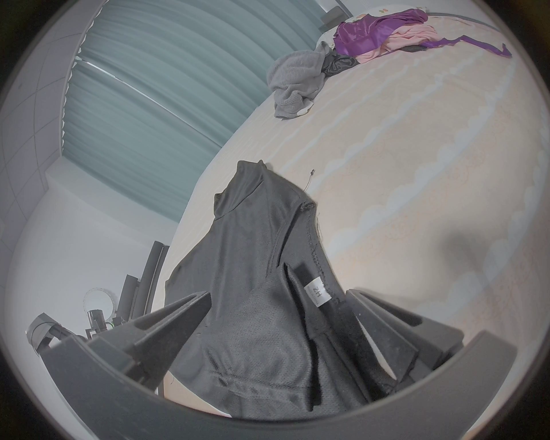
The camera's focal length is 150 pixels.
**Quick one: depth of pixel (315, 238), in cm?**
13.0 cm

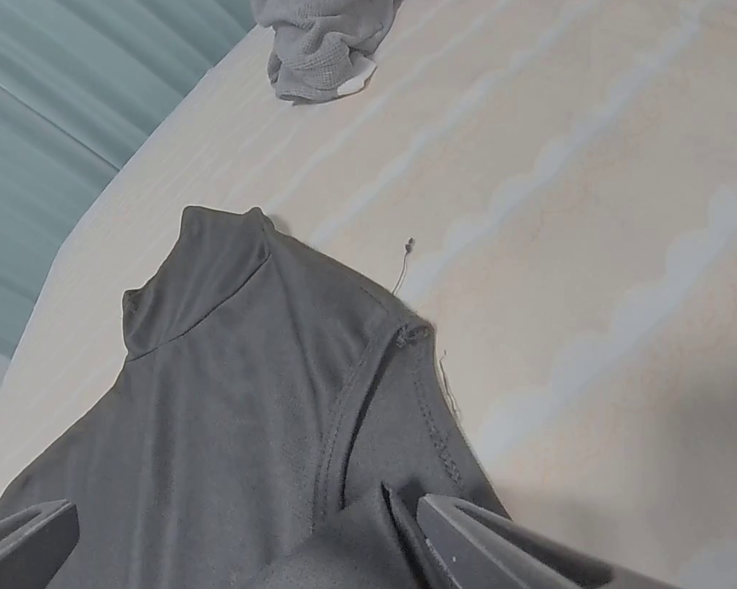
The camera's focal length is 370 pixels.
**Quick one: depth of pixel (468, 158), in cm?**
20.3 cm

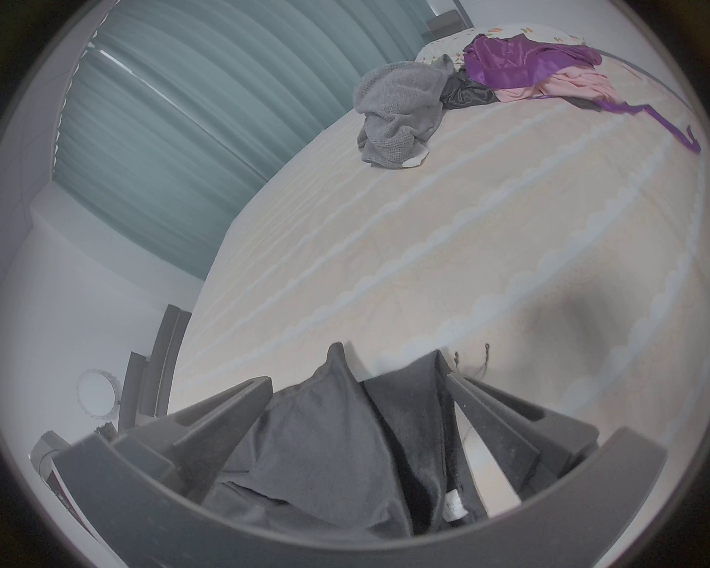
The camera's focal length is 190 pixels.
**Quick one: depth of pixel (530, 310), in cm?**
9.4 cm

